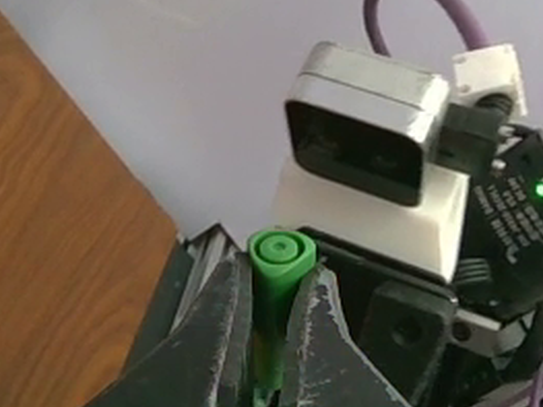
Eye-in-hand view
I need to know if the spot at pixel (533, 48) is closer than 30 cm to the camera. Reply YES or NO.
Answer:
NO.
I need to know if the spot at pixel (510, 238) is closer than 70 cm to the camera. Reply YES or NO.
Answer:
YES.
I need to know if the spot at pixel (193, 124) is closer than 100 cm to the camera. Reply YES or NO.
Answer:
YES.
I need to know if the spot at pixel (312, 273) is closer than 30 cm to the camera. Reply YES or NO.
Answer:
YES.
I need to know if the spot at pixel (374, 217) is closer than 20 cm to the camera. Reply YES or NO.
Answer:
NO.
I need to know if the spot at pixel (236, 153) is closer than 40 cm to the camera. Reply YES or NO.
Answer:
NO.
